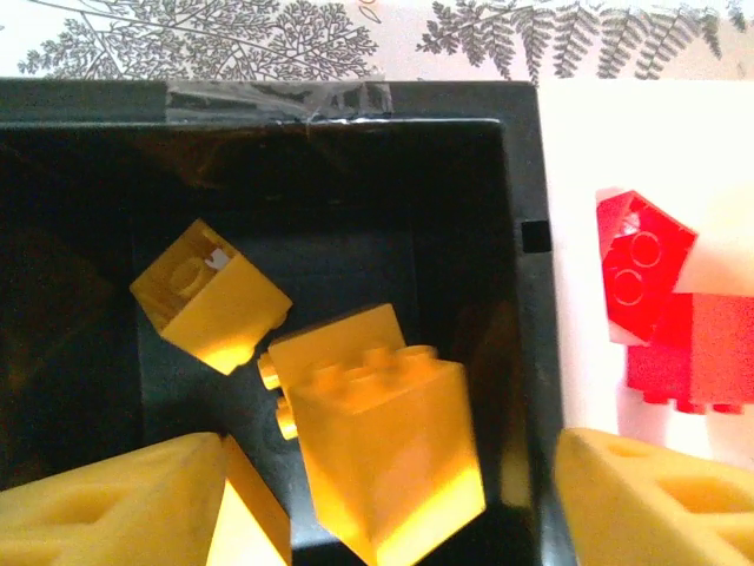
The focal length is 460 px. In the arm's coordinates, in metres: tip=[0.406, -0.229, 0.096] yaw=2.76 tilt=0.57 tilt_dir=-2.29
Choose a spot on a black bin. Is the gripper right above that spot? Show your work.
Black bin: at (365, 193)
Spot straight below the gripper: (384, 444)
Offset right in the picture ≈ 0.005 m (measured in the arm's xy plane; from this camera angle, the point appears left of the landing spot)
Offset up in the picture ≈ 0.069 m
Picture right, in the arm's axes = (cos(yaw), sin(yaw)) = (cos(2.76), sin(2.76)) = (-0.928, 0.372)
Picture up, in the arm's axes = (-sin(yaw), cos(yaw)) = (-0.372, -0.928)
Move = offset right × picture right + offset up × picture up = 0.005 × (-0.928, 0.372) + 0.069 × (-0.372, -0.928) = (-0.030, -0.062) m
New position = tip + move = (0.406, -0.229) + (-0.030, -0.062) = (0.376, -0.291) m
Distance to move = √((-0.030)² + (-0.062)²) = 0.069 m
Lined up (within 0.02 m)? 0.069 ≥ 0.02, so no
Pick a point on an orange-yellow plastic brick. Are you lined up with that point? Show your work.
Orange-yellow plastic brick: at (207, 301)
Spot straight below the gripper: (384, 444)
Offset right in the picture ≈ -0.043 m
Offset up in the picture ≈ 0.033 m
Picture right, in the arm's axes = (cos(yaw), sin(yaw)) = (cos(2.76), sin(2.76)) = (-0.928, 0.372)
Picture up, in the arm's axes = (-sin(yaw), cos(yaw)) = (-0.372, -0.928)
Move = offset right × picture right + offset up × picture up = -0.043 × (-0.928, 0.372) + 0.033 × (-0.372, -0.928) = (0.028, -0.047) m
New position = tip + move = (0.406, -0.229) + (0.028, -0.047) = (0.434, -0.276) m
Distance to move = √(0.028² + (-0.047)²) = 0.055 m
Lined up (within 0.02 m)? 0.055 ≥ 0.02, so no
